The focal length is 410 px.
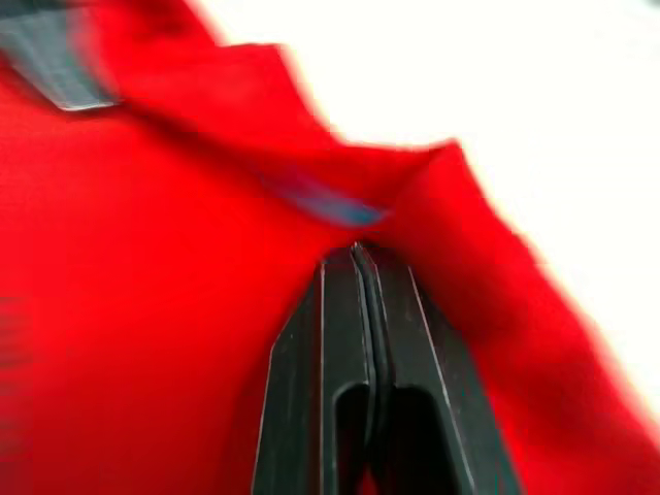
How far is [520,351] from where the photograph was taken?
0.069 m

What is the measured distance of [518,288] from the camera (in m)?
0.069

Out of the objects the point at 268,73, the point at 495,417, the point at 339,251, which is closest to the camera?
the point at 495,417

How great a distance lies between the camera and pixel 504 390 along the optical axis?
0.069m

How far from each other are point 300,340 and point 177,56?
12.0 cm

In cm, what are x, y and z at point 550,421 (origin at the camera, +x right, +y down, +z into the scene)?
(3.7, 3.0, 6.7)

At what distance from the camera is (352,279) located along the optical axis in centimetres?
7.0

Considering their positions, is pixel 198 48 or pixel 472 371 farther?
pixel 198 48

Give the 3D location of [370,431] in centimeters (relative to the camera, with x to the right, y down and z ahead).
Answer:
(0.6, 2.8, 6.0)

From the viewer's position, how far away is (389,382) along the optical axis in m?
0.057

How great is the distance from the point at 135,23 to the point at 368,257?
135 mm

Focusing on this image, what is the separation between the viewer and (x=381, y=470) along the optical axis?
0.063m

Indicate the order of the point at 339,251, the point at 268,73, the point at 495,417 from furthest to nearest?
the point at 268,73 → the point at 339,251 → the point at 495,417

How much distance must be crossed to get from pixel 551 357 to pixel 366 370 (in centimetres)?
3.4

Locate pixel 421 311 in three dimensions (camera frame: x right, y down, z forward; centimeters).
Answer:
(1.5, 1.1, 6.6)

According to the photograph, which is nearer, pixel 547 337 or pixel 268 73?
pixel 547 337

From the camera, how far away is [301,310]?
0.222 feet

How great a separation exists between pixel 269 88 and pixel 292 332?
0.297ft

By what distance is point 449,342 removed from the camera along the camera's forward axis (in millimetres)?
63

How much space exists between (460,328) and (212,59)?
0.119 meters

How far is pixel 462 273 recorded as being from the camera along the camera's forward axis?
71 mm
